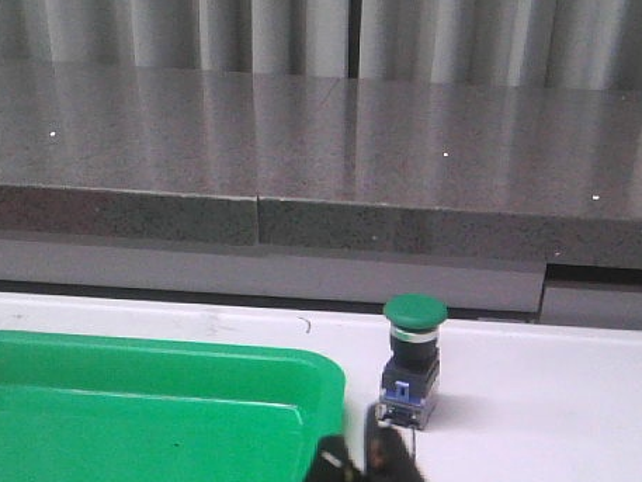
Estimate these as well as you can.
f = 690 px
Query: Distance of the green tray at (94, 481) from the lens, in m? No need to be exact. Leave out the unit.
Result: 0.37
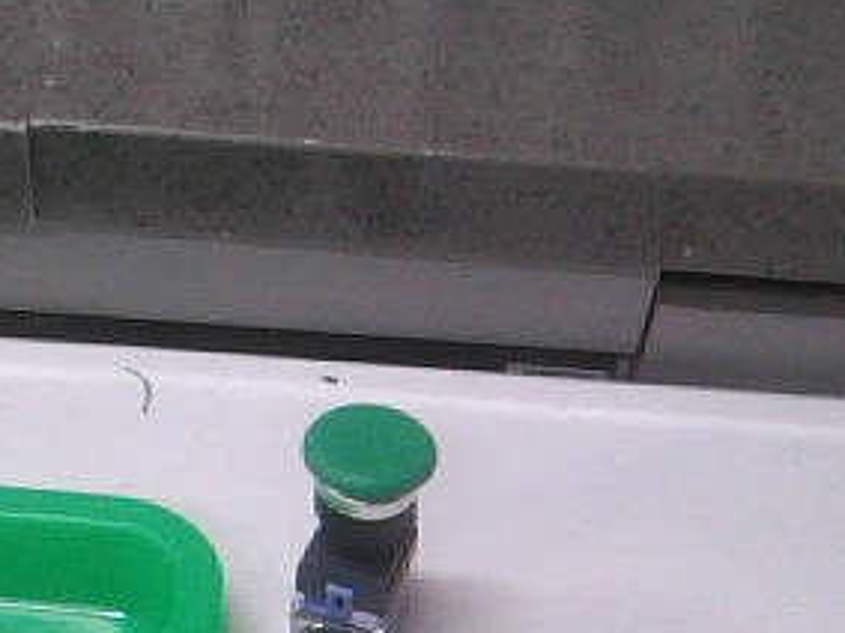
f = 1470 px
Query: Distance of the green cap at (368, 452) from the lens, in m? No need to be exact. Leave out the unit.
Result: 0.41
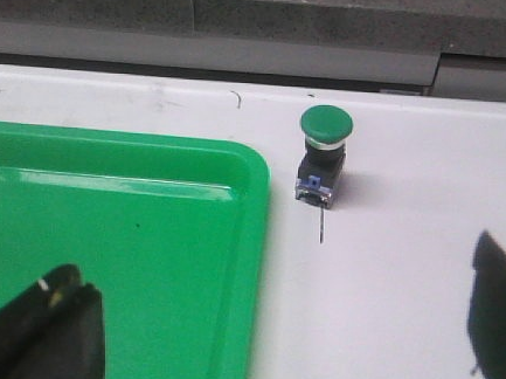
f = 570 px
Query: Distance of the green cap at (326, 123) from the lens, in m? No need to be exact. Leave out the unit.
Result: 0.41
